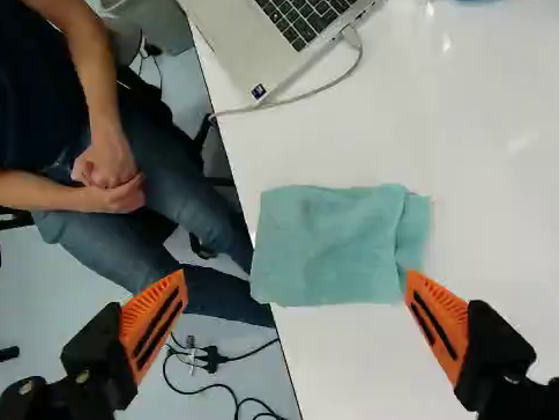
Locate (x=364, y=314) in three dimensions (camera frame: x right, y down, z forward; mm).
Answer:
(99, 121, 314)

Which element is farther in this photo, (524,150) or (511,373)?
(524,150)

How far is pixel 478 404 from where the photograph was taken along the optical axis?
98 mm

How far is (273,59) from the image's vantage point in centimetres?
39.2

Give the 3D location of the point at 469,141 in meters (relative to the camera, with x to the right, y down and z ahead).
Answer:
(0.214, -0.077, 0.299)

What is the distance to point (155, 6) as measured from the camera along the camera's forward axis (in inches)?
48.30

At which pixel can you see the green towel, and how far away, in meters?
(333, 249), 0.293 meters

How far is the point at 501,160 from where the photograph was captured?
28.6 cm

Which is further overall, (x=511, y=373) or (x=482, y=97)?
(x=482, y=97)

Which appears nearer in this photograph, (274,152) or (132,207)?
(274,152)

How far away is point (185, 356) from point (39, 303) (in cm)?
111.7

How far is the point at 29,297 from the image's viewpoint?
174.8 cm

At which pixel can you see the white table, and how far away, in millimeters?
[535, 159], 275 millimeters

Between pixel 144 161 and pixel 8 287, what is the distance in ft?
6.442

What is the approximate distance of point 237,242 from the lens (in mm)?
725

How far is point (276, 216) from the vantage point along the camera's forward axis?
0.331 meters

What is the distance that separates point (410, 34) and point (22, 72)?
0.697 metres

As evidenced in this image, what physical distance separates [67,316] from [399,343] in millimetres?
1935

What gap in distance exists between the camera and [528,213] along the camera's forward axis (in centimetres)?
27.1
